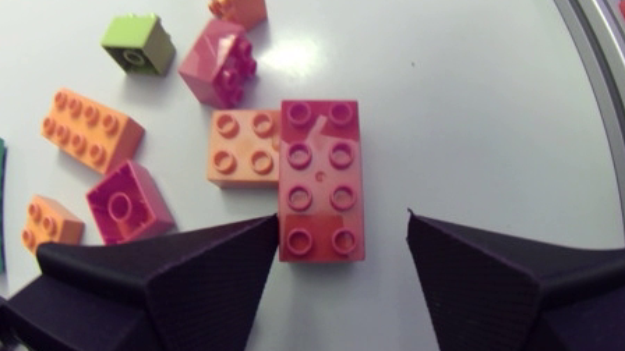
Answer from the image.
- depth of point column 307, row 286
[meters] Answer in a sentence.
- Its depth is about 0.14 m.
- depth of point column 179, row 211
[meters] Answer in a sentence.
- The camera is 0.14 m from point column 179, row 211.
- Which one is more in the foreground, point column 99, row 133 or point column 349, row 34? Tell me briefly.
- Point column 99, row 133, it seems.
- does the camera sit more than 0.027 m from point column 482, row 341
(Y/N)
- Y
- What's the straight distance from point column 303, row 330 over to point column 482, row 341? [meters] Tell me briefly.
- About 0.09 m, straight-line.
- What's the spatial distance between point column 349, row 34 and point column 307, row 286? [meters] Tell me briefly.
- About 0.13 m apart.
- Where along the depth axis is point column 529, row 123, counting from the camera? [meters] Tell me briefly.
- Somewhere near 0.15 m.
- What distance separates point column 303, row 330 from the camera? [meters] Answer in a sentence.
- It's about 0.13 m away.
